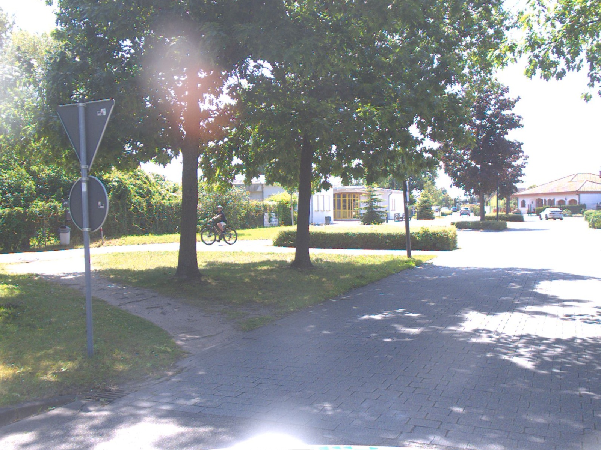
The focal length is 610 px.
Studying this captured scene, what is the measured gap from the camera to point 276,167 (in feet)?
54.5

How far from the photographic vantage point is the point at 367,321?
884cm

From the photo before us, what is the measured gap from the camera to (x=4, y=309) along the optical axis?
929cm

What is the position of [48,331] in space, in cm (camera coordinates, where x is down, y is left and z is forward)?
(132, 328, 789)

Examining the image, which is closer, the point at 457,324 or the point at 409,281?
the point at 457,324

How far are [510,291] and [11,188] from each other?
76.2 feet

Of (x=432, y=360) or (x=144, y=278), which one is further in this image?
(x=144, y=278)

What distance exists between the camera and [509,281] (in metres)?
12.6

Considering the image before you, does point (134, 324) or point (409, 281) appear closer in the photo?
point (134, 324)

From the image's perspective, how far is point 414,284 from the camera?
42.4 feet

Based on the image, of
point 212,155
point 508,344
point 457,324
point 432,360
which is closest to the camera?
point 432,360

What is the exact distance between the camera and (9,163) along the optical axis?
91.6 feet

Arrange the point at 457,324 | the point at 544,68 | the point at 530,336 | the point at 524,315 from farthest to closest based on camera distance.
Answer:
the point at 544,68 → the point at 524,315 → the point at 457,324 → the point at 530,336

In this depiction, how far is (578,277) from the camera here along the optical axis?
531 inches

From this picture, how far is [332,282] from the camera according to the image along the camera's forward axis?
42.6 ft

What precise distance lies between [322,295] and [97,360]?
18.1 ft

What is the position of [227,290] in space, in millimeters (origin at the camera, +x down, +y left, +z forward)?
(1206, 1411, 11694)

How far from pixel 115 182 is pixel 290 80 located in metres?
17.5

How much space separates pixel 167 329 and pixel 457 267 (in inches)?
400

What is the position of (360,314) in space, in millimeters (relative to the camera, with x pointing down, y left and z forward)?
(1315, -914, 9298)

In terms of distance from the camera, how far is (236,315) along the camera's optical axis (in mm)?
9361

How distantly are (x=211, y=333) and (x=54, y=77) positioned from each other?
18.2ft

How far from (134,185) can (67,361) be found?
2508cm
